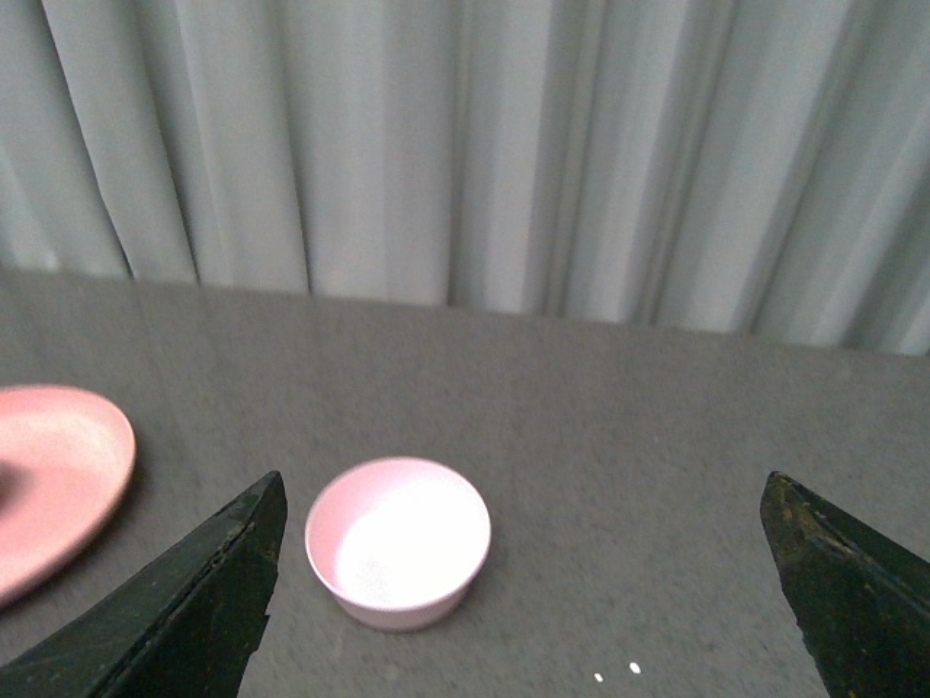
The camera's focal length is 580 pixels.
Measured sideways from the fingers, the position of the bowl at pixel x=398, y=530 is 5.9 centimeters to the left.
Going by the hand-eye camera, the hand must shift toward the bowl down.
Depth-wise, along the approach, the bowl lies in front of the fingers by 23.3 centimeters.
